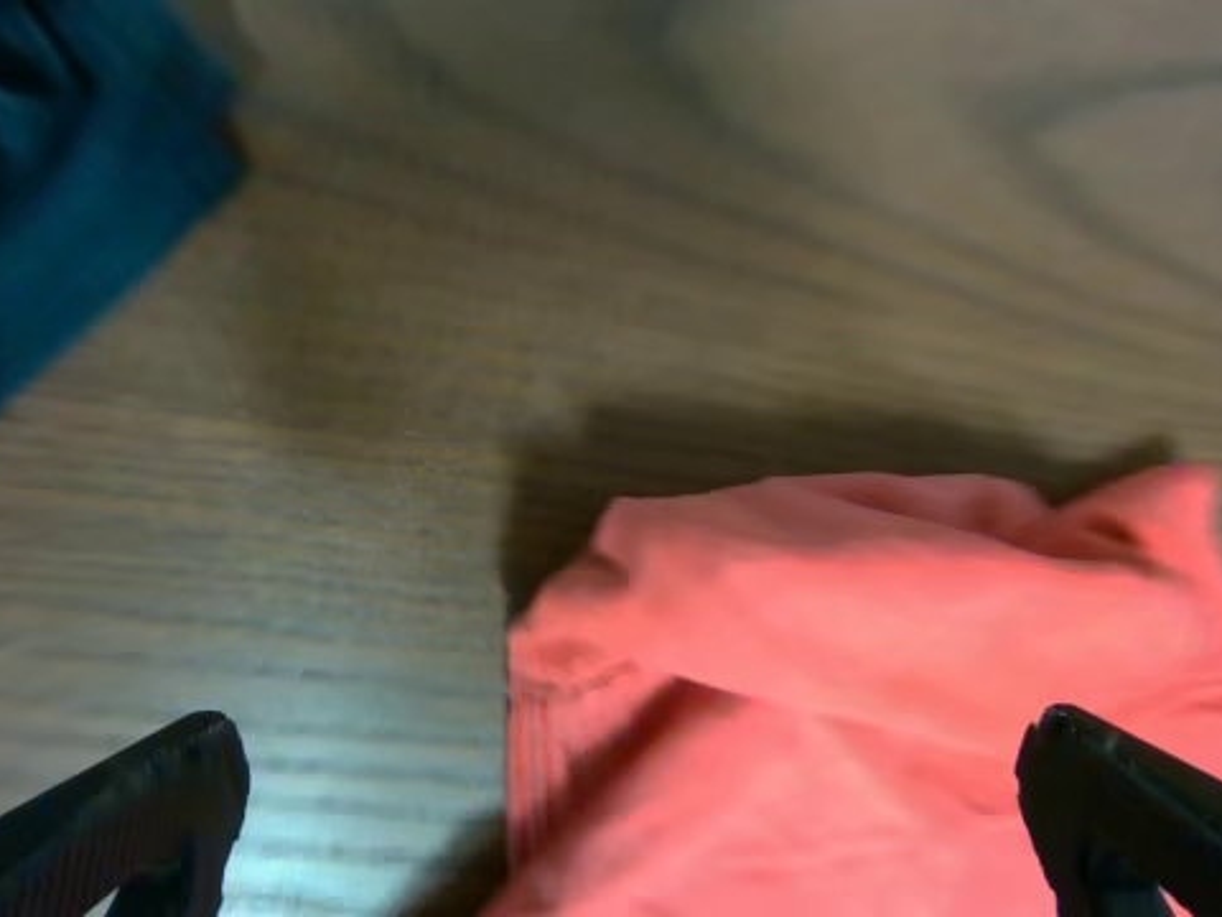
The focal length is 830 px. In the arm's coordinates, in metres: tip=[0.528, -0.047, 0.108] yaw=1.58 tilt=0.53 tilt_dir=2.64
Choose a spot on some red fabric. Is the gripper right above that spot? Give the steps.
Red fabric: pixel (795, 653)
Where the gripper would land: (502, 596)
Gap right in the picture: about 0.062 m
Gap up in the picture: about -0.010 m
Picture right, in the arm's axes = (cos(yaw), sin(yaw)) = (cos(1.58), sin(1.58)) = (-0.009, 1.000)
Picture up, in the arm's axes = (-sin(yaw), cos(yaw)) = (-1.000, -0.009)
Move = gap right * picture right + gap up * picture up = 0.062 * (-0.009, 1.000) + (-0.010) * (-1.000, -0.009) = (0.009, 0.062) m
New position = tip + move = (0.528, -0.047) + (0.009, 0.062) = (0.537, 0.015) m
Distance to move = sqrt(0.009^2 + 0.062^2) = 0.063 m
Lined up (within 0.02 m)? 0.063 >= 0.02, so no
